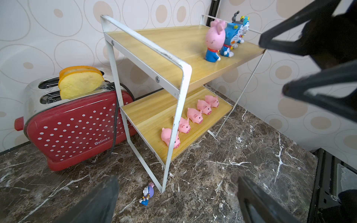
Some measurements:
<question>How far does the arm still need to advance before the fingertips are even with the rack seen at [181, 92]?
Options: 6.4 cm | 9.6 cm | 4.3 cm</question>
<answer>6.4 cm</answer>
